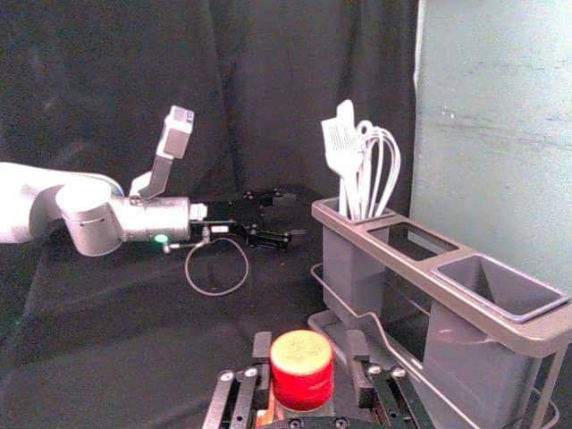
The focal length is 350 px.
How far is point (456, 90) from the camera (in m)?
0.824
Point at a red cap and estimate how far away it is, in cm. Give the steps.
Position in the image: (303, 368)
Opposite edges: (302, 330), (302, 410)
Size in pixels = 410 - 330 = 80 px
Actual size: about 3.5 cm
Depth = focal length * actual size / size in pixels = 350 * 3.5 / 80 = 15.3 cm
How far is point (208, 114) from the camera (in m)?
0.815
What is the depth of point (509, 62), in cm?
70.4
